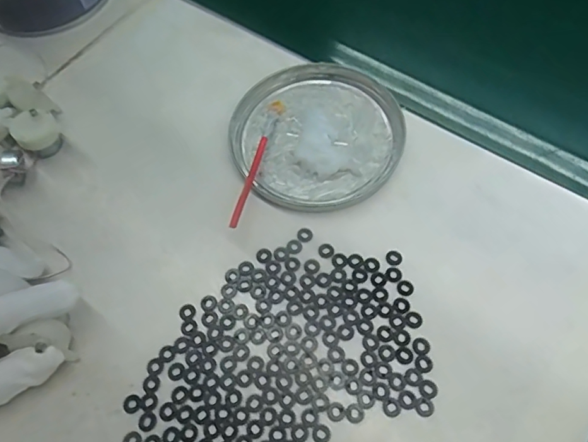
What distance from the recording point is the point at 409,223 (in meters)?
0.322

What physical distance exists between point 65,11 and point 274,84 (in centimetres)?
20.6

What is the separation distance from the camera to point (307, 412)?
0.270 meters

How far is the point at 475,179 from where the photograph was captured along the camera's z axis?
333 mm

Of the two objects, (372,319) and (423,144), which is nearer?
(372,319)

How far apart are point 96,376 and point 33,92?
0.749ft

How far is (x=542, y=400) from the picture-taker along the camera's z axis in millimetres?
266

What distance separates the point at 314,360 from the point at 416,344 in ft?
0.207

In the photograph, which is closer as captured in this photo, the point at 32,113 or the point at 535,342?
the point at 535,342

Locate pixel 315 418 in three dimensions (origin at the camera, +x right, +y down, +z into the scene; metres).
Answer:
(0.013, 0.114, 0.268)

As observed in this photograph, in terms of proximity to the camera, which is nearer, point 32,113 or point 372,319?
point 372,319

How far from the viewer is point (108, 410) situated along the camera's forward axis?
275mm

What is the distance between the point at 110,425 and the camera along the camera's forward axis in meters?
0.271

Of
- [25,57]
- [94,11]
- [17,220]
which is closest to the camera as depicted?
[17,220]

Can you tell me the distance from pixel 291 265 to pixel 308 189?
0.061 metres

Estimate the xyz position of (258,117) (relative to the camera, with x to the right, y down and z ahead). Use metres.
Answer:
(-0.029, -0.083, 0.371)

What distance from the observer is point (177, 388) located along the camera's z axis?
0.279 metres

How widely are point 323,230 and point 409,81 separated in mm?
160

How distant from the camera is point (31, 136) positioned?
0.343 metres

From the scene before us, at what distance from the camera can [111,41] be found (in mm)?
418

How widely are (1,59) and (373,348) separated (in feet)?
1.233

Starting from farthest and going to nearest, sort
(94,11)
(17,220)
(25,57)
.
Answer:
1. (94,11)
2. (25,57)
3. (17,220)

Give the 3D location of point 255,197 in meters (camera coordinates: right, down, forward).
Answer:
(-0.028, -0.017, 0.334)
